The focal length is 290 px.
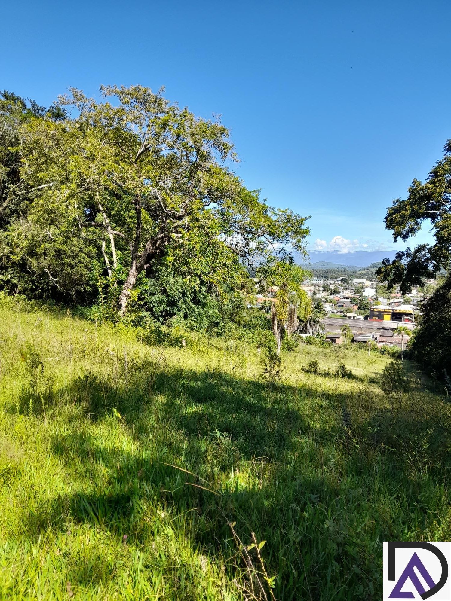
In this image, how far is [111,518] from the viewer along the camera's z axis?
61.5 inches

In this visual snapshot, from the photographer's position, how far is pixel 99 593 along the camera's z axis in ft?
3.83

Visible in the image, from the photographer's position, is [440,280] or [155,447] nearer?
[155,447]

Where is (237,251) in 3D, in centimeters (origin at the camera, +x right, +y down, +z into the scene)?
(46, -181, 1063)

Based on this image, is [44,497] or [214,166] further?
[214,166]

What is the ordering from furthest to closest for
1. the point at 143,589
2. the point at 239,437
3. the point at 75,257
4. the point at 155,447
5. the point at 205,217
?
1. the point at 75,257
2. the point at 205,217
3. the point at 239,437
4. the point at 155,447
5. the point at 143,589

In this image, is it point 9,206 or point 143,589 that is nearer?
point 143,589

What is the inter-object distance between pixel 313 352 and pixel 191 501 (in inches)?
1327

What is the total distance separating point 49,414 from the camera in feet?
8.21

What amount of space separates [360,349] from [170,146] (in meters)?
51.3

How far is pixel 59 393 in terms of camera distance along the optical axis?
2857 mm

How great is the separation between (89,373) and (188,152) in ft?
30.7

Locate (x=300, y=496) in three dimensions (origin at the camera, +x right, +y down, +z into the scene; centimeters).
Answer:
(45, 119, 176)

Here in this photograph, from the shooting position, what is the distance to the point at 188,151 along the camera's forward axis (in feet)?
33.8

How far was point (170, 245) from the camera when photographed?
10648mm

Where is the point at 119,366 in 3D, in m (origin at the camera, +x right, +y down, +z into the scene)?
(-1.49, 0.93, 4.09)

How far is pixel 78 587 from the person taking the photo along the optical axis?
1172 millimetres

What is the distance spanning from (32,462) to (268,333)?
84.1 feet

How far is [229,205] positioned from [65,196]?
5201mm

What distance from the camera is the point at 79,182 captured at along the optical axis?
31.0ft

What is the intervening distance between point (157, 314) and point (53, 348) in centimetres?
1093

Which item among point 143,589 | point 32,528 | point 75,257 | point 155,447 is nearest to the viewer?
point 143,589

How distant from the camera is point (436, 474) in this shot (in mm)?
2232
